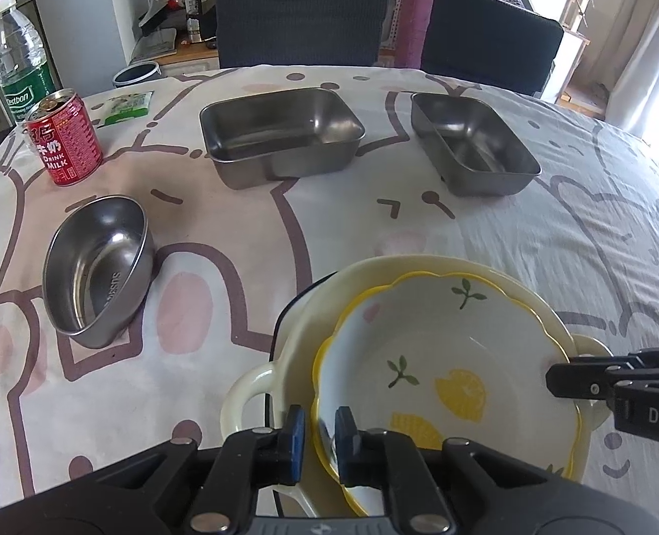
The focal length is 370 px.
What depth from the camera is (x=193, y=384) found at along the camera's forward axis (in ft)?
0.731

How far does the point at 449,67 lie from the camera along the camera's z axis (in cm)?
93.4

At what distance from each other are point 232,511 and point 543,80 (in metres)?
1.256

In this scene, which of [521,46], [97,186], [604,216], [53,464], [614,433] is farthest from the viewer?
[521,46]

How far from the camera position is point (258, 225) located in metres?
0.305

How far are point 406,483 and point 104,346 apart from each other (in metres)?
0.235

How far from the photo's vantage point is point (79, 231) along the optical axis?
0.248 m

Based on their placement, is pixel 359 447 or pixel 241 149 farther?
pixel 241 149

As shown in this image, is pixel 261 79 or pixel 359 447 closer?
pixel 359 447

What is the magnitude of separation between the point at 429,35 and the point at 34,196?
987 millimetres

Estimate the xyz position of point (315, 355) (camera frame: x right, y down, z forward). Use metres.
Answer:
(-0.007, 0.041, 0.173)

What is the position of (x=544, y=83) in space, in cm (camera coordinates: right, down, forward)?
(65.5, -59.9, 91.3)

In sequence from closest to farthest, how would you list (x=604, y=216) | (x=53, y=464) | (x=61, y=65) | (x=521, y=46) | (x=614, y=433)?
1. (x=53, y=464)
2. (x=614, y=433)
3. (x=604, y=216)
4. (x=521, y=46)
5. (x=61, y=65)

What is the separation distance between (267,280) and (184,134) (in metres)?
0.224

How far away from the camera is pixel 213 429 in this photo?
0.679ft

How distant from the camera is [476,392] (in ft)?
0.636

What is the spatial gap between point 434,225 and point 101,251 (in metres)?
0.285

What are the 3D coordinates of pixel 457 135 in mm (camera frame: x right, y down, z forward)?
(153, -164, 414)

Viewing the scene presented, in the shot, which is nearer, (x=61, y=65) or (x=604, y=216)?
(x=604, y=216)

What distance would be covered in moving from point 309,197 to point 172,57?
76.39 inches

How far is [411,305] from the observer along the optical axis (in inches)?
7.96

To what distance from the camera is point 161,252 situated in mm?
281

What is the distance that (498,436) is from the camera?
0.180 metres
